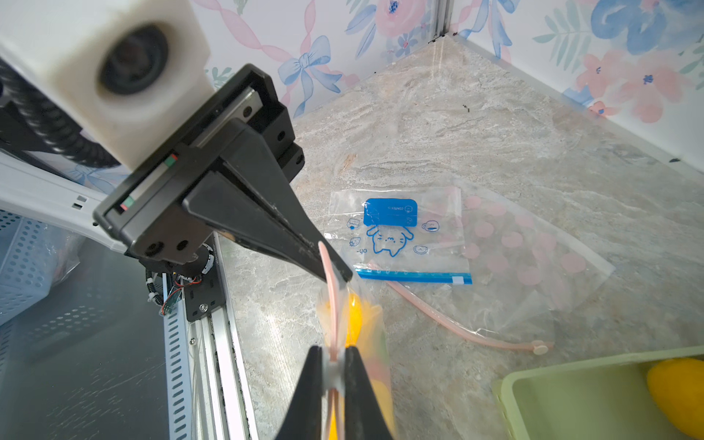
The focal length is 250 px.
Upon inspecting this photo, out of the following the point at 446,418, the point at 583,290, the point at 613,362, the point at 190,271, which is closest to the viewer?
the point at 613,362

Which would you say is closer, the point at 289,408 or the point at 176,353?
the point at 289,408

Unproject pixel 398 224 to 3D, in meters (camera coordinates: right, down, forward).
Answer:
(0.108, 0.008, 0.426)

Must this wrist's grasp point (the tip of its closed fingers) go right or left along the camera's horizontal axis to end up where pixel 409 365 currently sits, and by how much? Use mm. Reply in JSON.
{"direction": "right", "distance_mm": 99}

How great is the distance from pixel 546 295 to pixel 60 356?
82.8 cm

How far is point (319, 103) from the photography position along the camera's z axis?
70.4cm

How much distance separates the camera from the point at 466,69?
1.867ft

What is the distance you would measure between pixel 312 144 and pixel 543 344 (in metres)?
0.514

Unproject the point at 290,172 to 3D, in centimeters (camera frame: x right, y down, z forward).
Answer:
(-3.2, -3.1, 17.1)

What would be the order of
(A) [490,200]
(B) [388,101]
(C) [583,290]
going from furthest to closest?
(B) [388,101] > (A) [490,200] > (C) [583,290]

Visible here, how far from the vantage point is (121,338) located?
1.482 ft

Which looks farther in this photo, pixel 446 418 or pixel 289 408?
pixel 446 418

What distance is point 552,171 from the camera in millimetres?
412

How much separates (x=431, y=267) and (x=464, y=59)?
0.501 m

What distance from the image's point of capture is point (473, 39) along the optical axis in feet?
2.023

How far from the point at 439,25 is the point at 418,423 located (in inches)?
33.28

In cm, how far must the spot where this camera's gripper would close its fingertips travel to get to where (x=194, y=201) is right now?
8.4

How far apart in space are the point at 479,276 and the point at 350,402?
1.183 ft

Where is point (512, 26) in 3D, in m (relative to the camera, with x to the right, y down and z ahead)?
(0.375, -0.383, 0.524)

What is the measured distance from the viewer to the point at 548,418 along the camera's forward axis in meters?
0.280

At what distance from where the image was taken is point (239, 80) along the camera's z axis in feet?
0.402

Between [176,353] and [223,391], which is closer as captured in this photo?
[223,391]

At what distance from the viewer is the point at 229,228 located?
0.352ft

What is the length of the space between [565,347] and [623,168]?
0.962ft

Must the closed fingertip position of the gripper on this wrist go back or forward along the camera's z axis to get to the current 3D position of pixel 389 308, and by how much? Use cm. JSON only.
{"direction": "forward", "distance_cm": 27.8}

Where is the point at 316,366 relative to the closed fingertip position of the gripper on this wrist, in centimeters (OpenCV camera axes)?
(-0.7, -0.6, -1.4)

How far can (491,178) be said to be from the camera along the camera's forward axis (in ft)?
1.414
